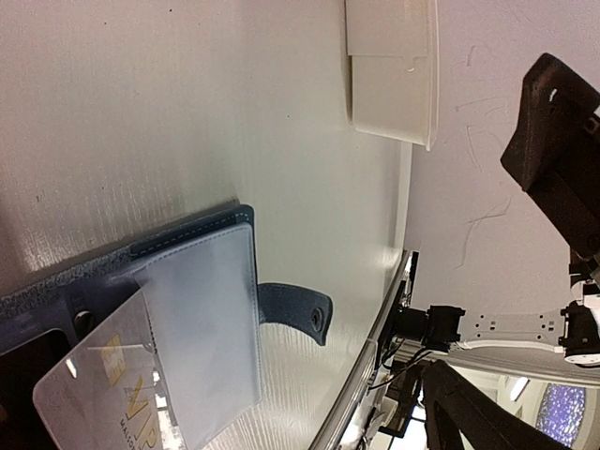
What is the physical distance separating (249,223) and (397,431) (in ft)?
6.46

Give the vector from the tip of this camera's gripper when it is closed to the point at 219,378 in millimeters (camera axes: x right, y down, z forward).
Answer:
(-31, 17, 33)

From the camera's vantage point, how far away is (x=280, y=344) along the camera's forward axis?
19.0cm

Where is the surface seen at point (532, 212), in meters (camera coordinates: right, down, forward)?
(0.504, -0.015, 0.537)

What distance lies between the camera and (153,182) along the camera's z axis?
92 mm

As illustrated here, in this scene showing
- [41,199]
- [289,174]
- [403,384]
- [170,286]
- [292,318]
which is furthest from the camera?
[403,384]

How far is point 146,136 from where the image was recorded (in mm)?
86

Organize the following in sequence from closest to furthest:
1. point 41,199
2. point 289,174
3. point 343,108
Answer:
point 41,199
point 289,174
point 343,108

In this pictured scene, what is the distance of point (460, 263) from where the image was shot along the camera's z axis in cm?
66.2

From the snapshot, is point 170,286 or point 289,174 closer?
point 170,286

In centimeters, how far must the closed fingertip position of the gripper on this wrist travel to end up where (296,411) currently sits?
18.6

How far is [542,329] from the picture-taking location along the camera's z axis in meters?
0.38

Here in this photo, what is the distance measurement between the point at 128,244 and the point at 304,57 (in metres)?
0.13

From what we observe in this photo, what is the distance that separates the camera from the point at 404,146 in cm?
49.8

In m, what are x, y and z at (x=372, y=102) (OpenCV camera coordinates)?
(0.060, -0.086, 0.221)

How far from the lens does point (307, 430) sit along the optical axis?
0.29 m

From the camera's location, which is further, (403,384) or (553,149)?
(403,384)

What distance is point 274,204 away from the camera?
0.519 feet

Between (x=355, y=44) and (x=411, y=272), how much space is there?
0.62 meters

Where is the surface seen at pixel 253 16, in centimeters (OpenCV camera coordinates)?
(-1.6, -8.6, 11.7)

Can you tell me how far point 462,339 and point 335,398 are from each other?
0.26 m

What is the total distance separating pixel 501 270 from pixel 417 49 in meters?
0.62

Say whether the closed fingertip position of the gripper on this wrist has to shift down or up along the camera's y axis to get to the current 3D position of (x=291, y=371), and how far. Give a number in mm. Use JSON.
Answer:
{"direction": "down", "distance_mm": 57}

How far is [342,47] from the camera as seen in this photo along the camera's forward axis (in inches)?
8.14

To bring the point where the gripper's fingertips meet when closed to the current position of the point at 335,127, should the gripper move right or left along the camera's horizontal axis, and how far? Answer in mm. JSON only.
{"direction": "right", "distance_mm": 30}

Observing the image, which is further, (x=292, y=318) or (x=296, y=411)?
(x=296, y=411)

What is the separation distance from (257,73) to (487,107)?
0.57 m
